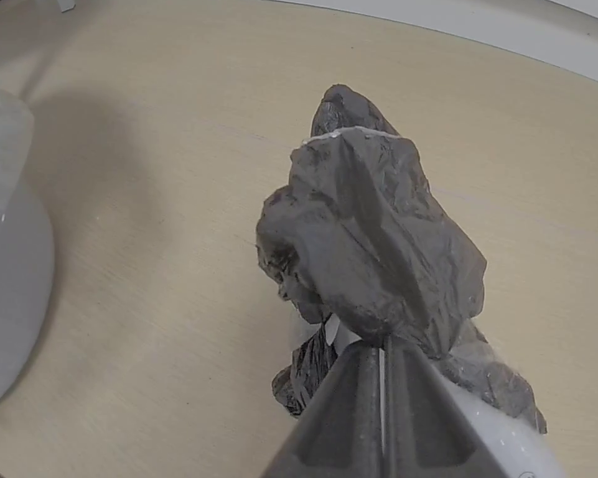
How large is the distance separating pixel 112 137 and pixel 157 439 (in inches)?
9.54

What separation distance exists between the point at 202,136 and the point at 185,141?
0.050ft

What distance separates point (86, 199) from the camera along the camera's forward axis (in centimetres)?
24.1

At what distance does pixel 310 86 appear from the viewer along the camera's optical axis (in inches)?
11.12

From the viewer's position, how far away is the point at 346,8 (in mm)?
357

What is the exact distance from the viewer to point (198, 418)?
0.527 ft

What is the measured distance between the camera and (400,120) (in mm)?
250

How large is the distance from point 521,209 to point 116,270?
0.281 metres

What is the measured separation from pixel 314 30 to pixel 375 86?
137 mm

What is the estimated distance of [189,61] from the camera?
325 millimetres

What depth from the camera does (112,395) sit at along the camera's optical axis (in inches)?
6.63

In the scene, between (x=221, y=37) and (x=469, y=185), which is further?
(x=221, y=37)

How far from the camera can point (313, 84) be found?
0.283m

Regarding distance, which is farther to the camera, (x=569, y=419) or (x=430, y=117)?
(x=430, y=117)

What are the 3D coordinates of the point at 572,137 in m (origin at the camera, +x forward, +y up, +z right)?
(0.223, 0.087, 0.255)

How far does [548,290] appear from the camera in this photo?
6.52 inches

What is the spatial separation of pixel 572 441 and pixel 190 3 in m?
0.639

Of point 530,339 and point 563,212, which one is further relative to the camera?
point 563,212

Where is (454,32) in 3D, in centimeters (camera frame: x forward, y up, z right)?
(31.5, 25.5, 18.6)

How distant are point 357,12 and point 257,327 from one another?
1.300 feet

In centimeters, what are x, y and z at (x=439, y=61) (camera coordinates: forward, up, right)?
(29.2, 19.1, 14.7)

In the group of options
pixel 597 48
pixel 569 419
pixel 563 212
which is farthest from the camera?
pixel 597 48

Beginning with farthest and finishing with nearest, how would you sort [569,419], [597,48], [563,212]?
[597,48], [563,212], [569,419]
